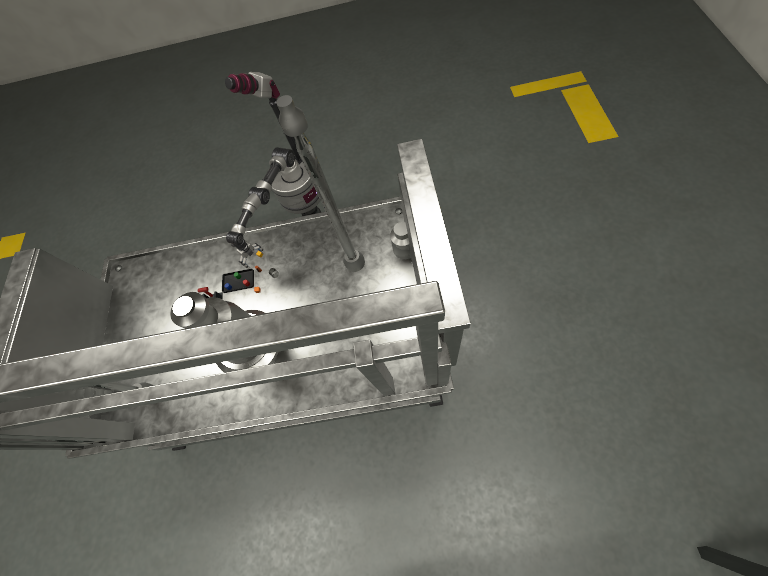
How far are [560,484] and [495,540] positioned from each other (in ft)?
1.95

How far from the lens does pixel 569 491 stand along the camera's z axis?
256.3 cm

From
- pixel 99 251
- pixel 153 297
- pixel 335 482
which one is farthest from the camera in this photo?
pixel 99 251

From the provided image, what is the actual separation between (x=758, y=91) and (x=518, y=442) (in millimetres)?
4308

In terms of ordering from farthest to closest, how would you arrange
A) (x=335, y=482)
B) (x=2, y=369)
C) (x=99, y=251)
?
(x=99, y=251), (x=335, y=482), (x=2, y=369)

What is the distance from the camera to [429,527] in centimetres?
258.6

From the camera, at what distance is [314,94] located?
15.031 ft

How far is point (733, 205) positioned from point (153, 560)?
556.5 centimetres

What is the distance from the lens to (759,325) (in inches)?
111.57

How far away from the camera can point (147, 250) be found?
2.73 m

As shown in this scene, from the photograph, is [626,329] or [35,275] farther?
[626,329]

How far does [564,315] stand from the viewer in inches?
120.57

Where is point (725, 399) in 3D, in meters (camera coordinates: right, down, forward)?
(2.473, 0.808, 2.664)

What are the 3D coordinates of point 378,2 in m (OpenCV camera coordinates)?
(-0.078, -4.026, 5.186)

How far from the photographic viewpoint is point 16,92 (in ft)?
17.95

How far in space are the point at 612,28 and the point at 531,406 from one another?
14.939 ft

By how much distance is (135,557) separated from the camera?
9.036 ft

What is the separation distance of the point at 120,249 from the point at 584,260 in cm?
468.0

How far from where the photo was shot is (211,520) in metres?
2.79

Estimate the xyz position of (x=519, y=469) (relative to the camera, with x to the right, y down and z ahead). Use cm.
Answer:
(97.9, 131.1, 265.7)

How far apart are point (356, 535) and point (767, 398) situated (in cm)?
309.8

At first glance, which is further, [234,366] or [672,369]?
[672,369]

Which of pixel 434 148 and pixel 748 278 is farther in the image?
pixel 434 148
